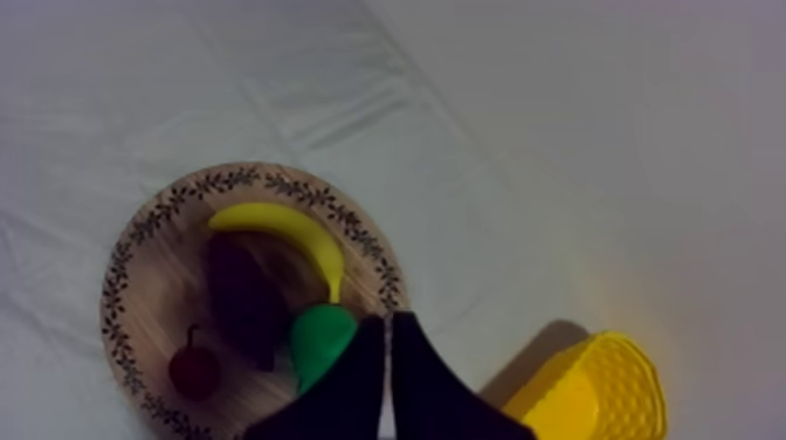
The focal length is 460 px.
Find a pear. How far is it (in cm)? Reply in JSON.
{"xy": [321, 341], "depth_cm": 36.9}
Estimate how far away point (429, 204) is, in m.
0.518
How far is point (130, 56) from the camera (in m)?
0.435
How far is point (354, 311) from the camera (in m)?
0.446
